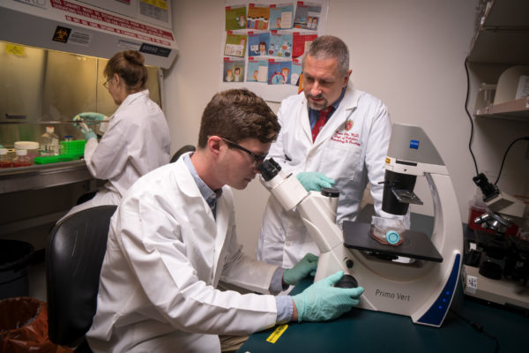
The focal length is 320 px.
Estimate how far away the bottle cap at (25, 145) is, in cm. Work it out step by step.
Edges: (14, 145), (39, 145)
True size ≈ 17.8 cm
Size in the image = 39 - 14 = 25 px
Distance from the camera = focal length · true size / size in the image = 320 · 17.8 / 25 = 227.8 cm
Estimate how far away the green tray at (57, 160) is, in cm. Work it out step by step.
Edges: (34, 161), (80, 157)
True size ≈ 34.0 cm
Size in the image = √((80 - 34)² + (161 - 157)²) = 46 px
Distance from the camera = focal length · true size / size in the image = 320 · 34.0 / 46 = 236.5 cm
